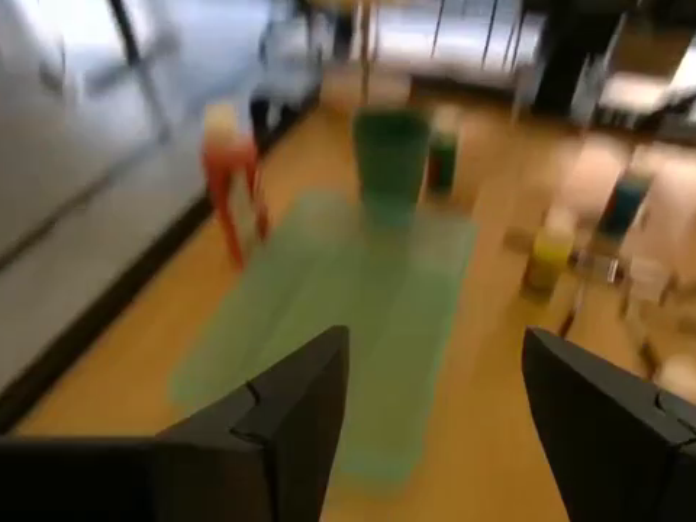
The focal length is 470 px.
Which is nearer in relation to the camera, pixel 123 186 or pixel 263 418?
pixel 263 418

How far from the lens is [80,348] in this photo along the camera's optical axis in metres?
0.439

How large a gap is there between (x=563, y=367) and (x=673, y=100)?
75.1 cm

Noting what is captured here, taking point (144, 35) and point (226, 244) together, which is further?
point (144, 35)

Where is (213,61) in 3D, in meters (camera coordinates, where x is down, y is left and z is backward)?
(-1.214, 0.808, -2.946)

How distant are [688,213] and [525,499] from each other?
0.438 m

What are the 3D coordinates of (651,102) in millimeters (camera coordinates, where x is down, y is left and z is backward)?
(-251, -480, -697)

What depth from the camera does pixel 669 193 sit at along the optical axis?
58.0cm

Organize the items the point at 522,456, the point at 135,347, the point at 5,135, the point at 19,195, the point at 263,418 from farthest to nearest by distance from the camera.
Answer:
the point at 5,135 → the point at 19,195 → the point at 135,347 → the point at 522,456 → the point at 263,418

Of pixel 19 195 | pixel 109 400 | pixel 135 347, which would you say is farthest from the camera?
pixel 19 195

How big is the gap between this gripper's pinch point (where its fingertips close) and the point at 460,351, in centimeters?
33.5

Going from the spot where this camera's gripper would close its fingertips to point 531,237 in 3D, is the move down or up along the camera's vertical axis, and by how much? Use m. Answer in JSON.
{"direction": "up", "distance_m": 0.048}

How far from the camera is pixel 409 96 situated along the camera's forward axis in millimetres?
710

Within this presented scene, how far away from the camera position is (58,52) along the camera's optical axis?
3004 mm

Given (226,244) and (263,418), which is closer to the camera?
(263,418)

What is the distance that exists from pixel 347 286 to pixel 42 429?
0.281 m

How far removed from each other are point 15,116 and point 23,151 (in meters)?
0.370

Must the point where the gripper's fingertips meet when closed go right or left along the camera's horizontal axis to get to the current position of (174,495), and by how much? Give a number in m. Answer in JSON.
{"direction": "left", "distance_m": 0.035}

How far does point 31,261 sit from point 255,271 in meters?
1.609

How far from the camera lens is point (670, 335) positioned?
425 millimetres

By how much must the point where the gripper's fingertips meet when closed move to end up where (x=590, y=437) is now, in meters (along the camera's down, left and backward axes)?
(0.008, -0.019, 0.036)

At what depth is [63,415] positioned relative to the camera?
400 mm

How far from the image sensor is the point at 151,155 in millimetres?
2220

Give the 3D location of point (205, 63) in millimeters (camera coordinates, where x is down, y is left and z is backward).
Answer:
(-1197, 854, -2929)

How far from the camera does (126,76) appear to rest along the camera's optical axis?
9.194 ft

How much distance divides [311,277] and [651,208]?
0.436 m

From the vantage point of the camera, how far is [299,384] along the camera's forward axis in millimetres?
75
